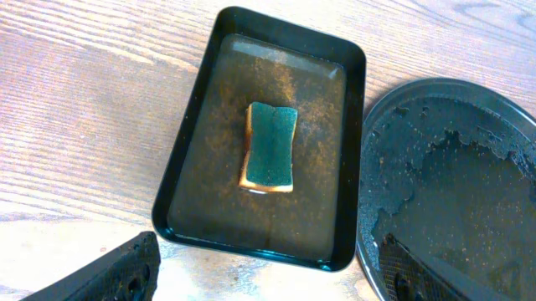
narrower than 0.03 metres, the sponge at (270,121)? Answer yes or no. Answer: No.
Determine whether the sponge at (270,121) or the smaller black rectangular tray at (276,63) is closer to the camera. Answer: Looks like the sponge.
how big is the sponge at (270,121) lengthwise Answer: Around 0.091 metres long.
